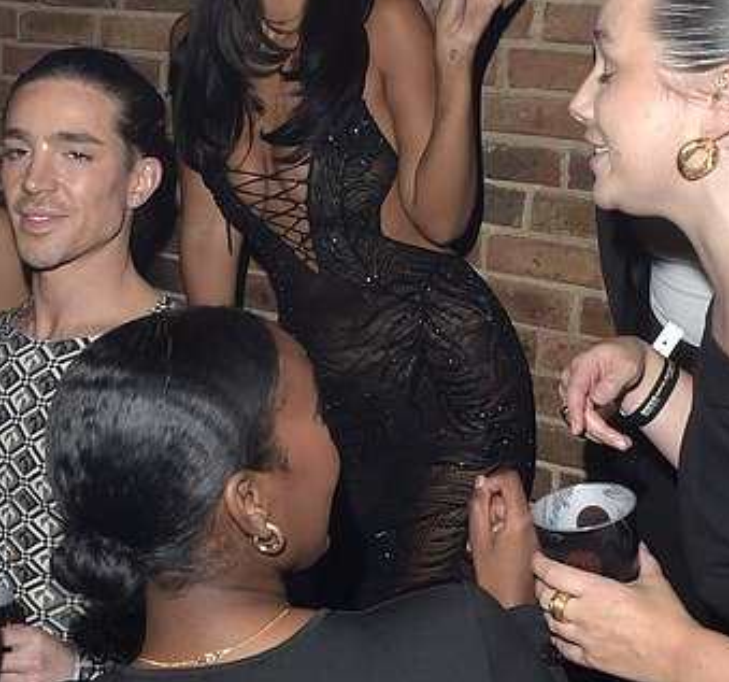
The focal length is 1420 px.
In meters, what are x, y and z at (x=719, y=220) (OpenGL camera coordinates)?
(0.38, 0.13, -1.51)

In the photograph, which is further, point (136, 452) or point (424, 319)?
point (424, 319)

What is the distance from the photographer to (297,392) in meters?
1.65

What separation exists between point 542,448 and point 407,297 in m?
0.55

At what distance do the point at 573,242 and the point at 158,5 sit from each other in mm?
1332

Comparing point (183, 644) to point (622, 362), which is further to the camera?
point (622, 362)

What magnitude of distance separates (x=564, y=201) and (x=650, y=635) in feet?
5.73

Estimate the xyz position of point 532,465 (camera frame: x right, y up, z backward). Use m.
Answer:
(0.36, -0.27, -3.07)

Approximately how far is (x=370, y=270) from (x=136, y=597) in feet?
4.69

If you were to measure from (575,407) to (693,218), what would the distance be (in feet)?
1.78

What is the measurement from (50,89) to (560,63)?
1.12 m

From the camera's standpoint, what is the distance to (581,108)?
1.65m

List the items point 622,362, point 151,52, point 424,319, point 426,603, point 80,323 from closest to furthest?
point 426,603
point 622,362
point 80,323
point 424,319
point 151,52

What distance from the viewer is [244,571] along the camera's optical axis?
5.09ft

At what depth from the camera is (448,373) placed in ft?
9.57

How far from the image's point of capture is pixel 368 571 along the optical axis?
9.95ft

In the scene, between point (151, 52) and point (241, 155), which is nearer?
point (241, 155)

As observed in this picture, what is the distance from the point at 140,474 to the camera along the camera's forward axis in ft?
5.11

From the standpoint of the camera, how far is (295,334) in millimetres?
3078

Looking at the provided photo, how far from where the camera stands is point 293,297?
3.07 m

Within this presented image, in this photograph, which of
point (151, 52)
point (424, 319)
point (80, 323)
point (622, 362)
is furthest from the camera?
point (151, 52)

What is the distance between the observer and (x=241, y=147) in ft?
10.1

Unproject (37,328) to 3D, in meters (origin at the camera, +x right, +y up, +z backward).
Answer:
(-0.56, 0.02, -2.42)
